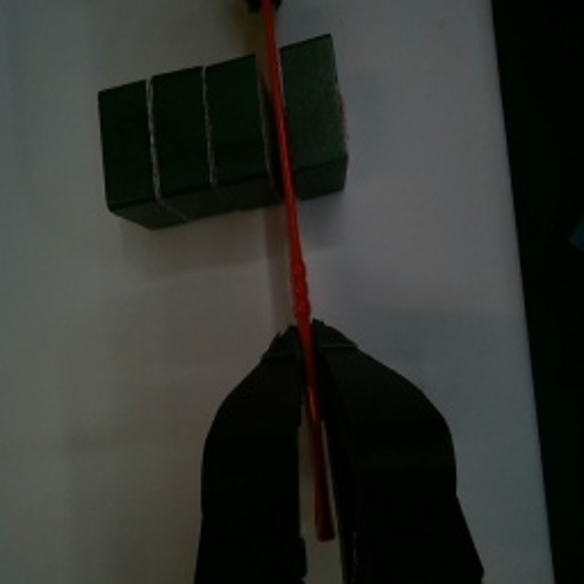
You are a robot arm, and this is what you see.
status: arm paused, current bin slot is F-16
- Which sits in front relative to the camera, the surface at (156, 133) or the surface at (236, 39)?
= surface at (156, 133)
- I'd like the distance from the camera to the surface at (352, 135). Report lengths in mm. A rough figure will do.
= 169
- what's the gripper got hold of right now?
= a thin red stick-like tool
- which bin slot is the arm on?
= slot F-16
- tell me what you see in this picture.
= a black gripper holds a thin red tool over a dark green block split into sections, on a pale surface in dim light.
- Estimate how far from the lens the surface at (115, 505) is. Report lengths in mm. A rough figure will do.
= 172
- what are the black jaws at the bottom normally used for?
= they're used for grabbing and holding things.
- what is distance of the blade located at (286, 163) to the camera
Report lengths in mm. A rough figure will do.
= 130
